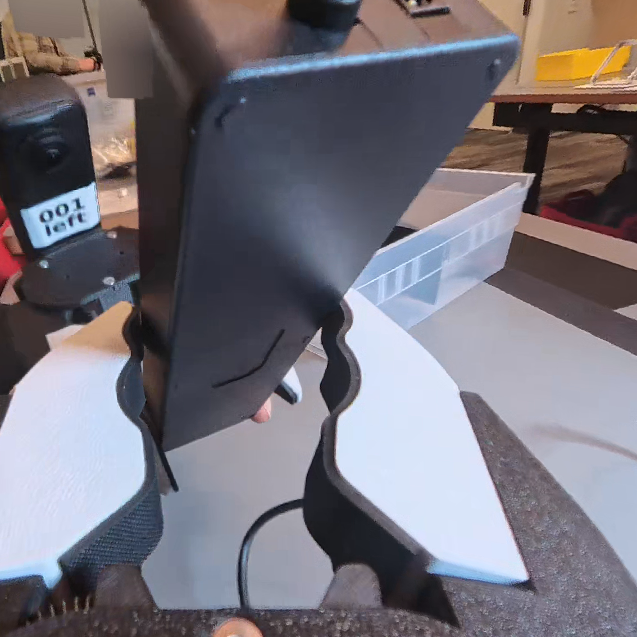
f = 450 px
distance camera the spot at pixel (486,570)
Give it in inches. 2.6 in.
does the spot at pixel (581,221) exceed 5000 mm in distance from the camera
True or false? False.
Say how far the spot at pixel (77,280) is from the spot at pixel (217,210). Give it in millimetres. 177 mm.
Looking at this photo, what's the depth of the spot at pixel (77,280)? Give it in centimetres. 20.6 cm.
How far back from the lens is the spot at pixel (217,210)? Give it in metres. 0.064 m.
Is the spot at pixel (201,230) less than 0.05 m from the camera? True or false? False.
